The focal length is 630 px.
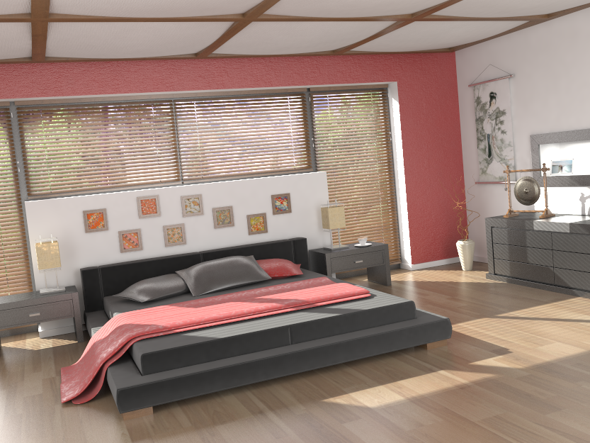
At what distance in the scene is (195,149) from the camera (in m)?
6.26

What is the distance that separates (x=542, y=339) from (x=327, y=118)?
11.6 feet

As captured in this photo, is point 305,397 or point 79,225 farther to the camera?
point 79,225

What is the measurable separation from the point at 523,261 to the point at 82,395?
3.96 m

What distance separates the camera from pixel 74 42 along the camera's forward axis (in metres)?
4.60

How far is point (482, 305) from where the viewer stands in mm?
5195

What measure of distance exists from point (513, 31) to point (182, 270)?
3.83m

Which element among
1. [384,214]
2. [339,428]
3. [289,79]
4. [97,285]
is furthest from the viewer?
[384,214]

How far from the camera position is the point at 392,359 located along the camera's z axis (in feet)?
13.3

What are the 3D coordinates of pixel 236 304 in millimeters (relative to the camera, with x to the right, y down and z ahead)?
(-410, 584, 4431)

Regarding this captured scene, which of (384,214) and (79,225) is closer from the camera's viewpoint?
(79,225)

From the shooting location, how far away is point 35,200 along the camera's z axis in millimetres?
5459

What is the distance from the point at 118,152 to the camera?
597cm

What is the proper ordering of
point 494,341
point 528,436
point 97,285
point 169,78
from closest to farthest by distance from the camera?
point 528,436, point 494,341, point 97,285, point 169,78

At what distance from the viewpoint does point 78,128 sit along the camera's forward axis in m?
5.82

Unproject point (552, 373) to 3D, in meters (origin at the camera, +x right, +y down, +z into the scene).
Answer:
(1.44, 0.85, 3.54)

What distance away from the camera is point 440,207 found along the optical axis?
7.19 metres

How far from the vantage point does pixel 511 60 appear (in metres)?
6.37

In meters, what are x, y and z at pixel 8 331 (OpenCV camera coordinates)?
(-2.61, 1.00, 5.69)

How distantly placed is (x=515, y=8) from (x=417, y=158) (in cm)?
242

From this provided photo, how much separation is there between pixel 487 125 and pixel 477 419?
4.41 meters

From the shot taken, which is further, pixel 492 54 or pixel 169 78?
pixel 492 54

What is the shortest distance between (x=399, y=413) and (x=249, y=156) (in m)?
3.79
